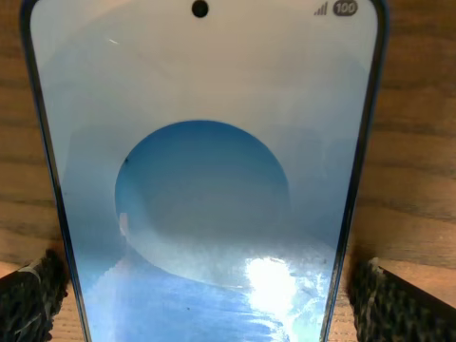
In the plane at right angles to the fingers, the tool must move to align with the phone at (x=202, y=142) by 1 mm left and 47 mm up.
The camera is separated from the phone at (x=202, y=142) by 71 mm.
